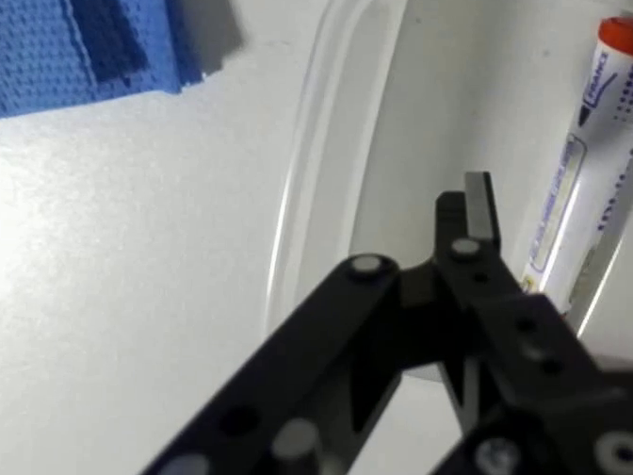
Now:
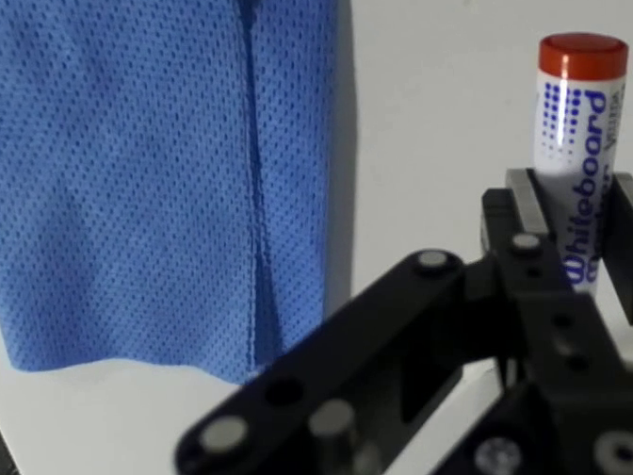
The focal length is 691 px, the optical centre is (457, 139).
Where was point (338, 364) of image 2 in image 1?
on the gripper
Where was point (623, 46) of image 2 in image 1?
moved
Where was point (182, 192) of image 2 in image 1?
out of view
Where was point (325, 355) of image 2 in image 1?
on the gripper
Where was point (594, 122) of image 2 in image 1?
moved
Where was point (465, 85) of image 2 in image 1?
out of view
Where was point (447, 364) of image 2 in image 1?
on the gripper
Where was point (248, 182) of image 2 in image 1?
out of view
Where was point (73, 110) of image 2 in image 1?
out of view
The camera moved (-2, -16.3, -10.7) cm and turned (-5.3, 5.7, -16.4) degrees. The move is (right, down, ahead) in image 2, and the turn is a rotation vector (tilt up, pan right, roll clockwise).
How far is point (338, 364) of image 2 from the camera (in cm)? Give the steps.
Match in image 1: it moves with the camera, so can't triangulate
Depth by eye ≈ 9.4 cm
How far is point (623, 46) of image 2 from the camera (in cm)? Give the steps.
Match in image 1: it moved, so can't triangulate
Depth by eye ≈ 14.8 cm
